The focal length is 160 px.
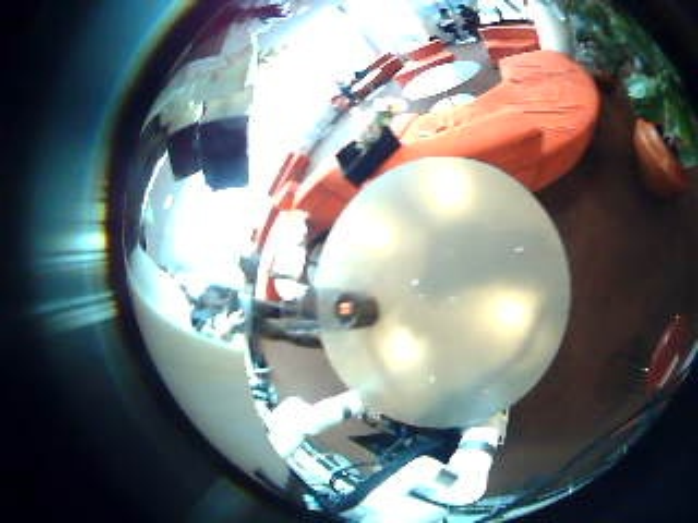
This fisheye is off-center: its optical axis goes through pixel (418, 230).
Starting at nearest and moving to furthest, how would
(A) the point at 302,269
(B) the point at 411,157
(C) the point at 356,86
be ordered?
1. (B) the point at 411,157
2. (A) the point at 302,269
3. (C) the point at 356,86

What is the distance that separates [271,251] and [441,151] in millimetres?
2886

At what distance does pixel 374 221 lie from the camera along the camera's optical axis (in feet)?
2.00

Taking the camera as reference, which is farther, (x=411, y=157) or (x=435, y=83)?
(x=435, y=83)

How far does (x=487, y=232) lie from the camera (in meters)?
0.40

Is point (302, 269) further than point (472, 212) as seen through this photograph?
Yes

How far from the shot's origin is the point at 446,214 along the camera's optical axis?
18.64 inches

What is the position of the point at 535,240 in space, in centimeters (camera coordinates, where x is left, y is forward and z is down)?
(-27.4, 33.4, 2.5)

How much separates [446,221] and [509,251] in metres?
0.19

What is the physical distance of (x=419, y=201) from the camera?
0.54 m

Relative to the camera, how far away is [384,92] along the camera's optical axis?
3182 mm

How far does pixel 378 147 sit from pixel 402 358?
974mm

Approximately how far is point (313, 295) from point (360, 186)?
76.3cm

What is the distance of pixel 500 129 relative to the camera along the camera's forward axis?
60.2cm

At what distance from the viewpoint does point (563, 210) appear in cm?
90.6

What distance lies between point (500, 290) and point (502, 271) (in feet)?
0.15

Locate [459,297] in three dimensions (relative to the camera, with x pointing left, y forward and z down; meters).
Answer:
(-0.099, 0.379, 0.166)

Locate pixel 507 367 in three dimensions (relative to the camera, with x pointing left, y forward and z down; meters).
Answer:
(-0.198, 0.268, 0.309)

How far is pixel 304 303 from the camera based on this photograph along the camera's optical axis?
0.959 ft

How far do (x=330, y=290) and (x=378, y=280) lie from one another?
16.6 cm

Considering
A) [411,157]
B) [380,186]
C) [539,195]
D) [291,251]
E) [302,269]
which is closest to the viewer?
[380,186]

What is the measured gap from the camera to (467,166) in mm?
490

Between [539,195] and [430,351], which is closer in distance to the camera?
[430,351]
